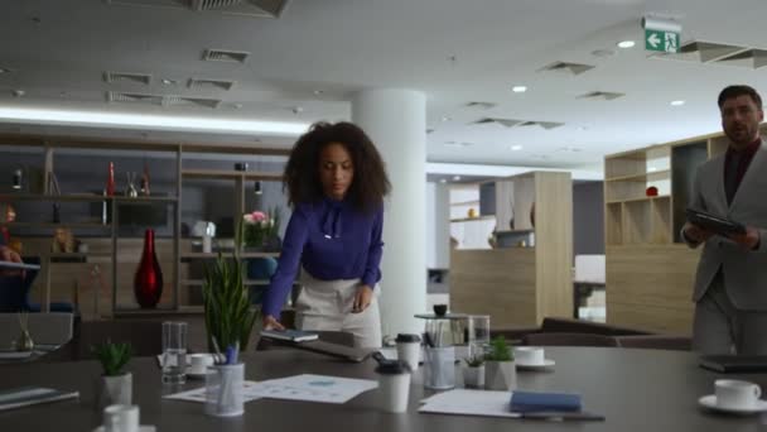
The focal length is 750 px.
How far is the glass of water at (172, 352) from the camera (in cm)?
173.1
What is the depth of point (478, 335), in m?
1.793
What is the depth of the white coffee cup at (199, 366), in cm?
176.6
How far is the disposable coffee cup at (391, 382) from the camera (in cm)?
135.3
